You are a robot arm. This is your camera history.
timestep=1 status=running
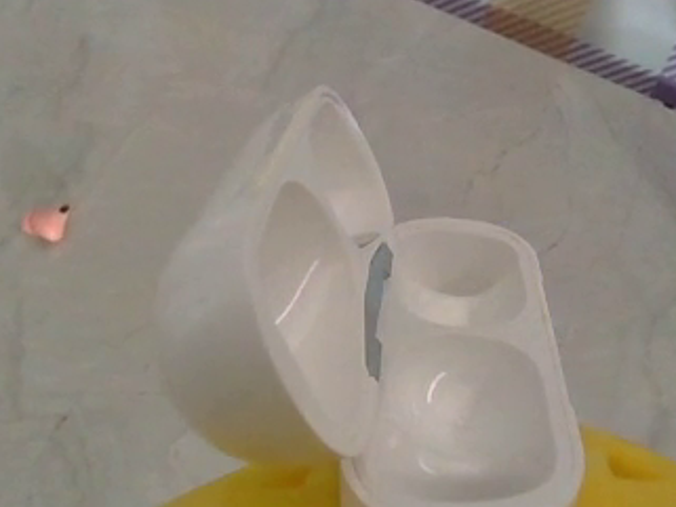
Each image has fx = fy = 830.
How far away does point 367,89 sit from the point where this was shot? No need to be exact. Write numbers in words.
Fifty-nine centimetres
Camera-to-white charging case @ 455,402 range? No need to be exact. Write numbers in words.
Eight centimetres
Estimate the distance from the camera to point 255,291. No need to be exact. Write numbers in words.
Six centimetres
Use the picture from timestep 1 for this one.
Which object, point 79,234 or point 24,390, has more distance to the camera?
Point 79,234
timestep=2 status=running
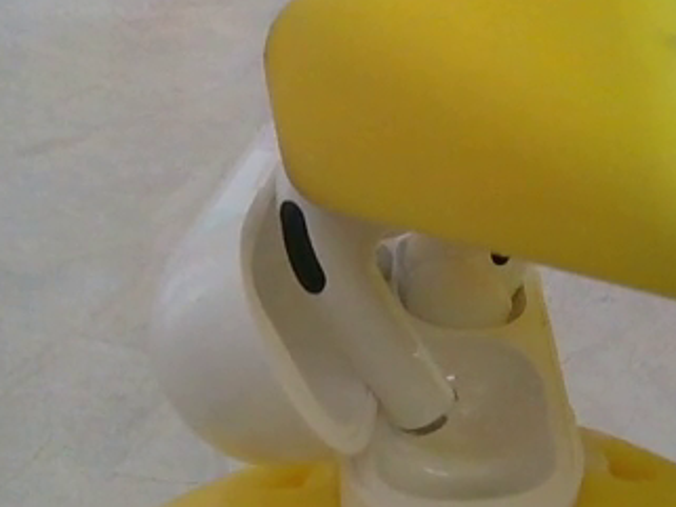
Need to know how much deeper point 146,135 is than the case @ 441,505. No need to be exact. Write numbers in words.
Forty-four centimetres
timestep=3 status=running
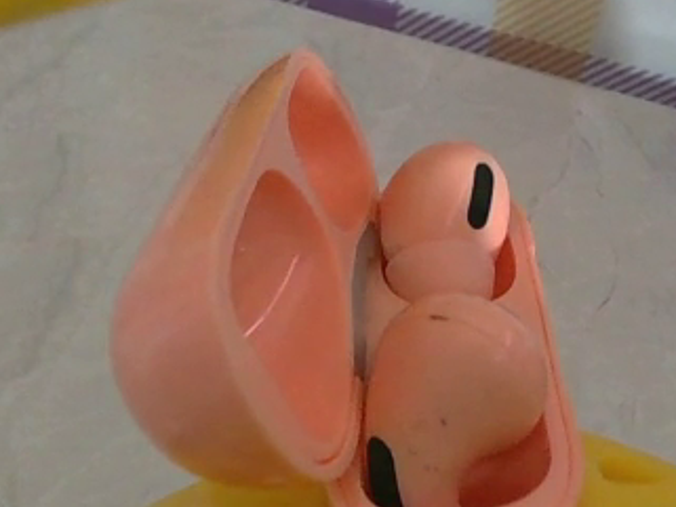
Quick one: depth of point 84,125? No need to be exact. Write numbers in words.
Fifty-four centimetres
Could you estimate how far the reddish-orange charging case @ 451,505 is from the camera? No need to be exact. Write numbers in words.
Seven centimetres
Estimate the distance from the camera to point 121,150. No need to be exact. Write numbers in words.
Fifty-two centimetres
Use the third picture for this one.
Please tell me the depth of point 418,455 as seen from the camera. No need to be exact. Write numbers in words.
Seven centimetres
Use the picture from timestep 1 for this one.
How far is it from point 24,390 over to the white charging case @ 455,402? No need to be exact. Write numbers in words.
Thirty-three centimetres
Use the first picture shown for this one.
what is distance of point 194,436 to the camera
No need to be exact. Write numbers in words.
Thirty-seven centimetres
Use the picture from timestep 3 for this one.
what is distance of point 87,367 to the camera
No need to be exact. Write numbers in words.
Forty centimetres
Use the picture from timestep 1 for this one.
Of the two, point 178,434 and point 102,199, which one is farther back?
Point 102,199
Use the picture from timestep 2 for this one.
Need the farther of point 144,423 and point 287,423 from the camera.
Point 144,423
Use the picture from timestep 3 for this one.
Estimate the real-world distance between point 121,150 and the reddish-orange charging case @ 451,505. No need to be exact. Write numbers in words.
Forty-eight centimetres
